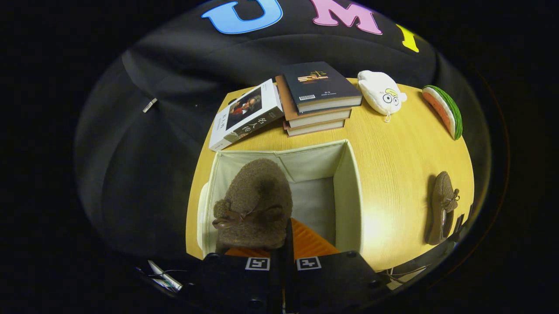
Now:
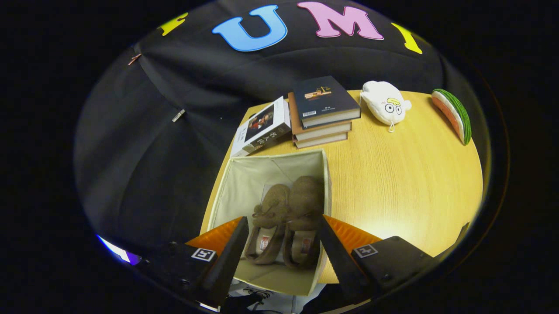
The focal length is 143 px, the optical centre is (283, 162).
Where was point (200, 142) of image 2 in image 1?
[174, 133]
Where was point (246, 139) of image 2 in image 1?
[228, 127]
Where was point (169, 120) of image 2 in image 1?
[140, 110]
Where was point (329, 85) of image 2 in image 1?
[325, 70]
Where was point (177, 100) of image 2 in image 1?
[149, 89]
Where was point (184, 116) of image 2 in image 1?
[157, 106]
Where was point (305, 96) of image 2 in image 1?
[298, 79]
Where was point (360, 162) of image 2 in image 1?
[359, 152]
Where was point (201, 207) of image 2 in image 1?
[181, 206]
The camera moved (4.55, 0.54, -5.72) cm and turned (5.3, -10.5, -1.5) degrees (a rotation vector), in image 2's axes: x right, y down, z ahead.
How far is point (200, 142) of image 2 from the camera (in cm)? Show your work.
Same point in image 1: (174, 133)
Lens distortion: too large to triangulate
Depth ≈ 82.3 cm
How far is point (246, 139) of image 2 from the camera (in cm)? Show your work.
Same point in image 1: (228, 127)
Lens distortion: too large to triangulate
Depth ≈ 48.5 cm
